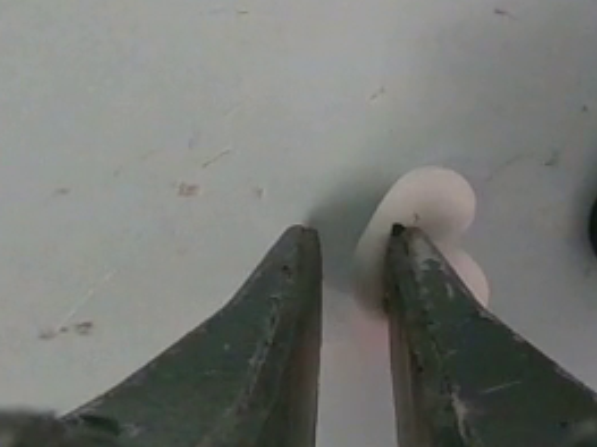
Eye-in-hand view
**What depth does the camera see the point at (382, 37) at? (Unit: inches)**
5.6

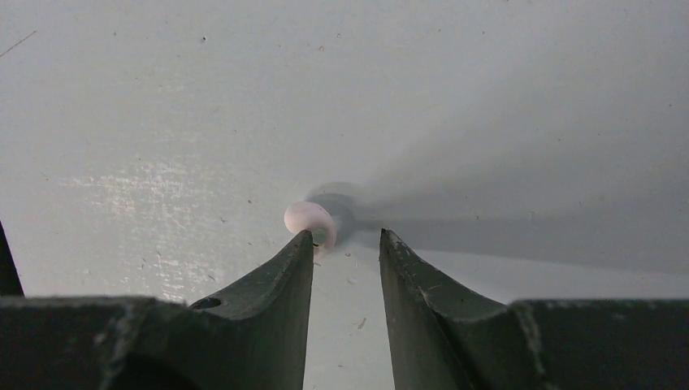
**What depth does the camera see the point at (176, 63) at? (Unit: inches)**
6.1

